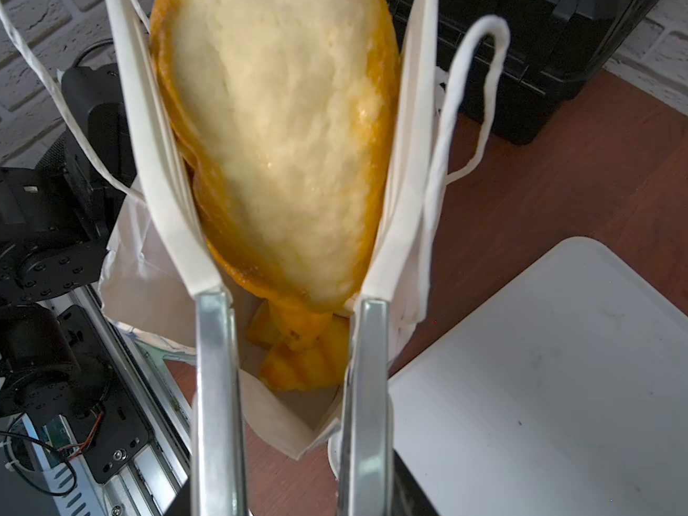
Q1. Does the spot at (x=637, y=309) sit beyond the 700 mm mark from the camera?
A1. no

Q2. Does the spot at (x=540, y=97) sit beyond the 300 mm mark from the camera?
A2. yes

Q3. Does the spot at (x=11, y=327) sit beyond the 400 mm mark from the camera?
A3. no

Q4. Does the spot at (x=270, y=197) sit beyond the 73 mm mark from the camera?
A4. yes

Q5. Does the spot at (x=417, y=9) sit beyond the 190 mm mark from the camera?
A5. no

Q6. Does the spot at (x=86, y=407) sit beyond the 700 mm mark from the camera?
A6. no

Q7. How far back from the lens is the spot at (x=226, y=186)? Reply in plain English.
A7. Looks like 102 mm.

